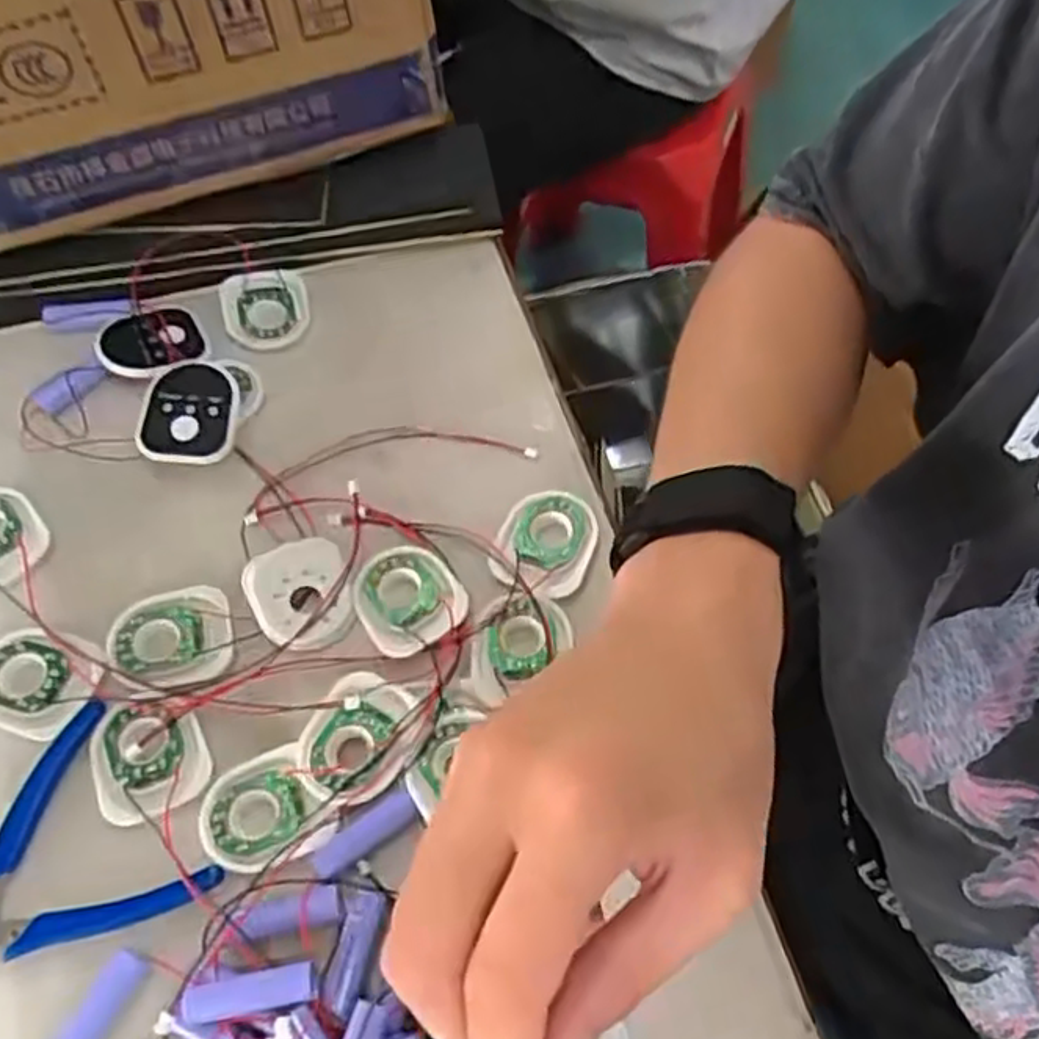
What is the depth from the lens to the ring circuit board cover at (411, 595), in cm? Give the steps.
Edge pixels: (375, 554), (439, 641)
Actual size parallel to the image plane ≈ 5.3 cm
Apparent size = √((439 − 375)² + (641 − 554)²) = 108 px
Focal length ≈ 900 px
Depth = focal length × actual size / apparent size = 900 × 5.3 / 108 = 44.2 cm
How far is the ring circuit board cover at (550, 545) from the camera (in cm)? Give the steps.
Edge pixels: (566, 491), (533, 592)
Actual size parallel to the image plane ≈ 5.5 cm
Apparent size = √((566 − 533)² + (592 − 491)²) = 106 px
Depth = focal length × actual size / apparent size = 900 × 5.5 / 106 = 46.7 cm
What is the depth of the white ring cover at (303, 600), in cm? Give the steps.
Edge pixels: (297, 540), (296, 650)
Actual size parallel to the image plane ≈ 5.4 cm
Apparent size = √((297 − 296)² + (650 − 540)²) = 110 px
Depth = focal length × actual size / apparent size = 900 × 5.4 / 110 = 44.2 cm
